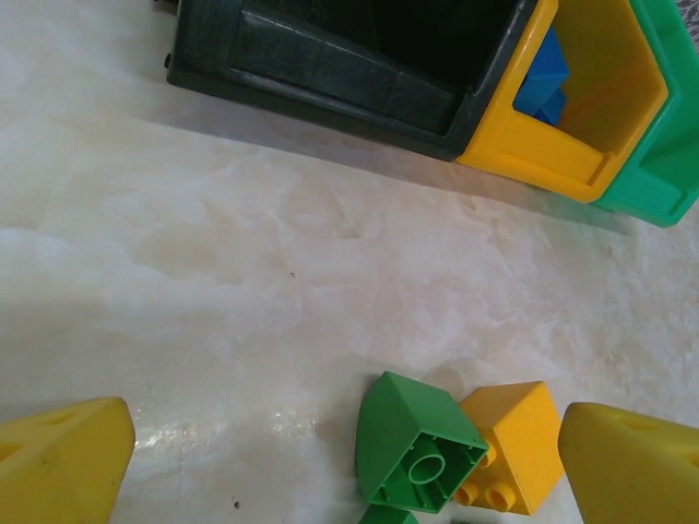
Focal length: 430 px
What is the direct line distance between the worktop seen at 273,273 and the green brick seen at 422,437, in centimetres? Answer in a sentence.
Measured point to point, the worktop seen at 273,273 and the green brick seen at 422,437 are 7 centimetres apart.
please estimate depth for the green brick seen at 422,437
(in centimetres) Answer in a sentence.
From the lens, the green brick seen at 422,437 is about 14 centimetres away.
So how far away from us is the worktop seen at 273,273 in this picture, in centimetres? Answer in a sentence.
In this image, the depth of the worktop seen at 273,273 is roughly 15 centimetres.
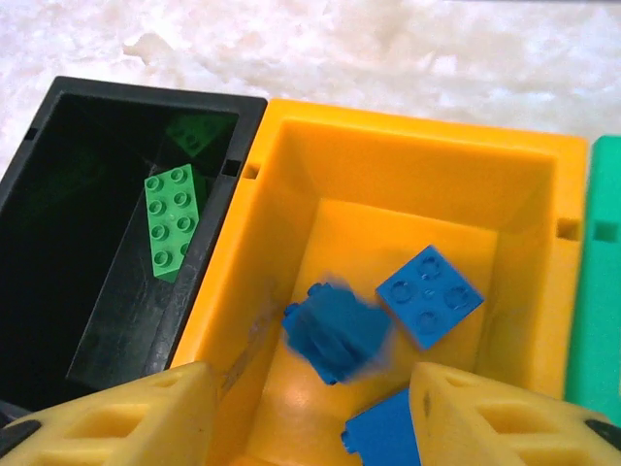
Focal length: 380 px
What is the direct line distance between the long green brick seen at 173,221 and point 584,126, in centimetres? Answer in a sentence.
Measured point to point, the long green brick seen at 173,221 and point 584,126 are 24 centimetres apart.
please estimate depth for the long green brick seen at 173,221
(in centimetres) Answer in a sentence.
From the lens, the long green brick seen at 173,221 is about 22 centimetres away.
So how far away from us is the blurred blue brick seen at 337,331 in this picture, in centimetres? Answer in a sentence.
In this image, the depth of the blurred blue brick seen at 337,331 is roughly 16 centimetres.
